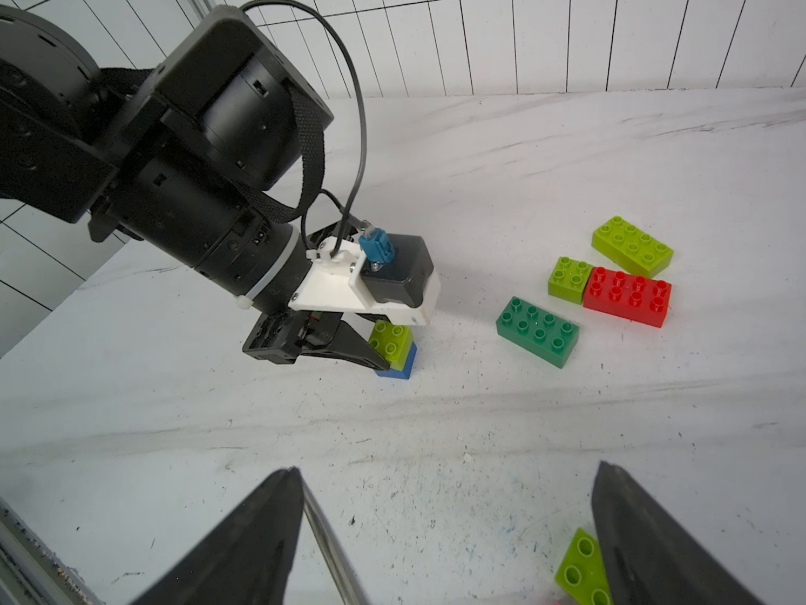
With the gripper as reference, the lime brick located at (x=622, y=241) sits to the right.
The axial distance from the jaws to the lime brick located at (x=622, y=241) is 26.2 cm.
